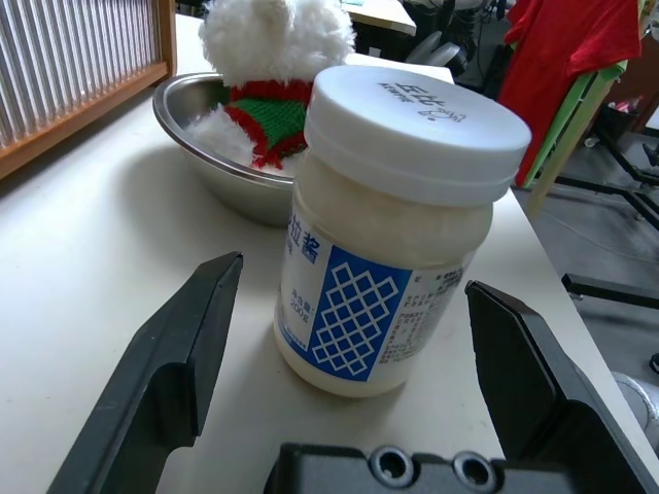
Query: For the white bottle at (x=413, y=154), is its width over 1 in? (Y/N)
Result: Y
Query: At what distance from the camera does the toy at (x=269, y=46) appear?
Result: 8.6 in, roughly.
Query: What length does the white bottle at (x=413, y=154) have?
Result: Around 4.3 in, longest side.
